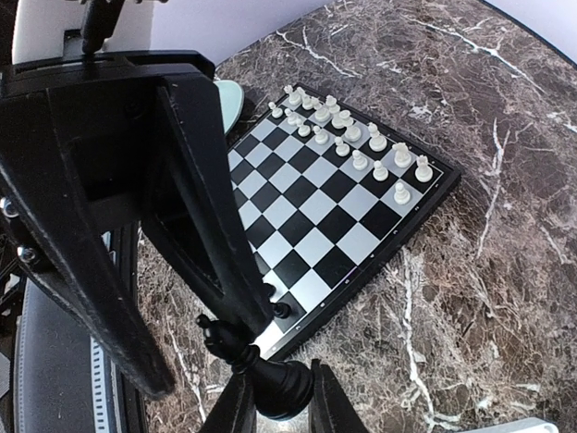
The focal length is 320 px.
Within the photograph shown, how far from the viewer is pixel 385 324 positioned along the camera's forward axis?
270 millimetres

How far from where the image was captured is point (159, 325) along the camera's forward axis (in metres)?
0.38

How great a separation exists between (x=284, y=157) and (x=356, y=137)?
9.4 cm

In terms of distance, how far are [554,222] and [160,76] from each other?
333 millimetres

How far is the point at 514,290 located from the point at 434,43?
0.36 meters

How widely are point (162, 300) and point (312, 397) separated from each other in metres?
0.37

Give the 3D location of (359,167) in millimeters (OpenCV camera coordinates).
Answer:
(76, -53, 331)

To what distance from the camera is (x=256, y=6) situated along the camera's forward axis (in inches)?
23.69

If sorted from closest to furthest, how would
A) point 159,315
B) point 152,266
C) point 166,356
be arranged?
point 166,356, point 159,315, point 152,266

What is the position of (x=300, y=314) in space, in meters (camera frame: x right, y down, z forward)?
(0.012, 0.093, 0.292)

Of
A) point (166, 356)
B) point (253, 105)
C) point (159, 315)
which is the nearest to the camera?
point (166, 356)

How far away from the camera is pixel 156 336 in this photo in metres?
0.38

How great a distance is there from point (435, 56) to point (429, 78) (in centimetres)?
4.9

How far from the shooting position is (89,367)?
0.40 metres

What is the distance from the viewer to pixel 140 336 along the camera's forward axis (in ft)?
0.21

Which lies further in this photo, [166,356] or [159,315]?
[159,315]

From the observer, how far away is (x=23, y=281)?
2.113 feet

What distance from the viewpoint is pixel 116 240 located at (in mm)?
506

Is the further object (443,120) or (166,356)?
(166,356)

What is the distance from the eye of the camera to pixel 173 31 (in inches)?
23.56

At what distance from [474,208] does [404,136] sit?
0.367ft

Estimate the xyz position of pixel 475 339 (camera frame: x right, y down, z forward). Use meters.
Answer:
(0.162, 0.105, 0.227)

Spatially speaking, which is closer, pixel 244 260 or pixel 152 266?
pixel 244 260
